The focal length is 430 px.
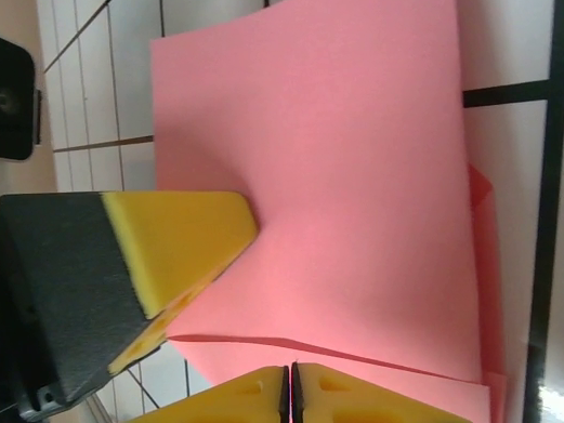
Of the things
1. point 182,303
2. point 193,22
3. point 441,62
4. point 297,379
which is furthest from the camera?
point 193,22

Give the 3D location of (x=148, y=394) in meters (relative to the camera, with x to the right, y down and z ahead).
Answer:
(-0.108, 0.149, 0.340)

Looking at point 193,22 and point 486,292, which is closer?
point 486,292

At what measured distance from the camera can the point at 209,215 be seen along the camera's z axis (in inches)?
4.80

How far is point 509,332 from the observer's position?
0.097 m

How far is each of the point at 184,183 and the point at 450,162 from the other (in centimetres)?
10.2

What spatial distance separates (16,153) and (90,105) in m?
0.248

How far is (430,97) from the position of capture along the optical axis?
103 mm

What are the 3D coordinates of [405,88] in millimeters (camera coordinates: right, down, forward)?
(31, -31, 107)

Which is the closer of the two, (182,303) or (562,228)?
(562,228)

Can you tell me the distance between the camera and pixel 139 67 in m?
0.274

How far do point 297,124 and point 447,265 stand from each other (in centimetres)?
6.0

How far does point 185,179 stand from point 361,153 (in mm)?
77

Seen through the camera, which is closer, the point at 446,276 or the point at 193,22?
the point at 446,276

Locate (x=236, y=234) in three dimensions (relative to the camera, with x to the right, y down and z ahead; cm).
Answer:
(-1.4, 0.7, 12.8)

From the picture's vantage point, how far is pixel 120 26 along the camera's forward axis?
0.964 feet

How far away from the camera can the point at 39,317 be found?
0.368 feet

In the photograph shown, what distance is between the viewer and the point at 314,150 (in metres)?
0.127

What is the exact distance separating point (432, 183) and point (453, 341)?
39 millimetres

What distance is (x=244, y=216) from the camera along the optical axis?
0.134 meters

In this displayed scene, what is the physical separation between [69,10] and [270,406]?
1.473 ft

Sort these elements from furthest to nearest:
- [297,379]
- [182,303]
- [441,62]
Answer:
[182,303] > [441,62] > [297,379]

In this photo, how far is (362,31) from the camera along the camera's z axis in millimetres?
115
